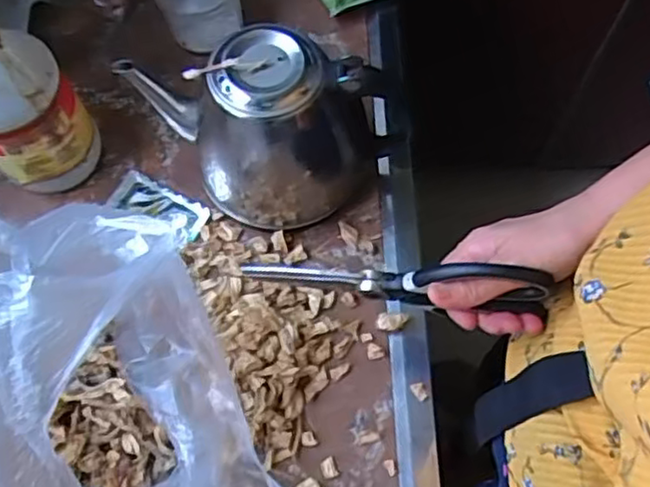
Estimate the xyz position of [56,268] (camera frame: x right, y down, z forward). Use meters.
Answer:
(-0.147, 0.013, 0.367)

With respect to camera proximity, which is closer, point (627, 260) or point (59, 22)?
point (627, 260)

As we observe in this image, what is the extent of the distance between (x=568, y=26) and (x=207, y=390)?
30.22 inches

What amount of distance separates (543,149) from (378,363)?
0.830 meters

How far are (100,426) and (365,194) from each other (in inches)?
11.21

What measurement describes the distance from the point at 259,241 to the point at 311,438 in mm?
171

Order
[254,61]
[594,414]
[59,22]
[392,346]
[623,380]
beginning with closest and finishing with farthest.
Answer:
[623,380] → [594,414] → [254,61] → [392,346] → [59,22]

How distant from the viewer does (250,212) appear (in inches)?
22.36

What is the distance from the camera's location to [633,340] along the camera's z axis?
0.942 ft

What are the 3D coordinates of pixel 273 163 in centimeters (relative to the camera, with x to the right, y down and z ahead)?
(-4.3, -6.8, 55.3)

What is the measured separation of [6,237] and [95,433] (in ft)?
0.688

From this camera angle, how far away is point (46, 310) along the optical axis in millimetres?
309

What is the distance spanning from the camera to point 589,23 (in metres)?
0.943

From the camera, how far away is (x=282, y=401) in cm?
51.1

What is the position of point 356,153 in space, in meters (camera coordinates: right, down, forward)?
(0.028, -0.078, 0.568)

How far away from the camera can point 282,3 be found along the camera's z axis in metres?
0.686

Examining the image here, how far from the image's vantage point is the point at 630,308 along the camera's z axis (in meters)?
0.307

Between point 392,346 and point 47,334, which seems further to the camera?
point 392,346

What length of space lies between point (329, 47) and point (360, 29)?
0.043 meters

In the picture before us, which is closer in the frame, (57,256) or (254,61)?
(57,256)

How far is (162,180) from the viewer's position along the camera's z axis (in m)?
0.604

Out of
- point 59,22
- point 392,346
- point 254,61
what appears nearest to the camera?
point 254,61

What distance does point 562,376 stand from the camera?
37.0 cm
